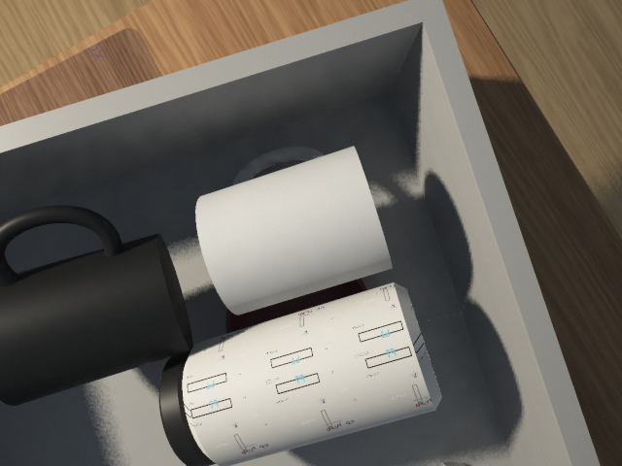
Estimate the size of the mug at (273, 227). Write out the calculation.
Actual size ≈ 9.8 cm
Edges: (201, 249), (372, 197)
Size in pixels = √((372 − 201)² + (249 − 197)²) = 179 px
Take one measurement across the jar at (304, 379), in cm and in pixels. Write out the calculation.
Actual size ≈ 15.1 cm
Edges: (163, 423), (424, 343)
Size in pixels = √((424 − 163)² + (423 − 343)²) = 273 px
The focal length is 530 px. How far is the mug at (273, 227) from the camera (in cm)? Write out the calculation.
Distance = focal length × actual size ÷ size in pixels = 530 × 9.8 ÷ 179 = 29.0 cm
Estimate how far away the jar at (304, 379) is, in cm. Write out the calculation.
Distance = focal length × actual size ÷ size in pixels = 530 × 15.1 ÷ 273 = 29.3 cm
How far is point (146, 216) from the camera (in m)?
0.392
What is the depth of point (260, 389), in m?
0.283
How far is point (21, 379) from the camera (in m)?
0.278
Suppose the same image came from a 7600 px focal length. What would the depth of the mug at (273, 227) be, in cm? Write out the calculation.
Distance = focal length × actual size ÷ size in pixels = 7600 × 9.8 ÷ 179 = 416.1 cm
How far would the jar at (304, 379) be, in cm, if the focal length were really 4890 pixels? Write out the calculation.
Distance = focal length × actual size ÷ size in pixels = 4890 × 15.1 ÷ 273 = 270.5 cm
